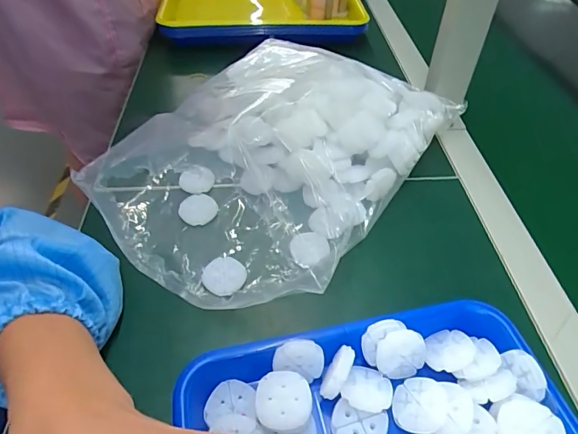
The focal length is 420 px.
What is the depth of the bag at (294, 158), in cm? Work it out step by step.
Edges: (141, 272), (406, 81)
Real size ≈ 33.8 cm
Apparent size = sqrt((406 - 141)^2 + (272 - 81)^2) = 327 px
Distance from the camera = focal length * real size / apparent size = 420 * 33.8 / 327 = 43.4 cm
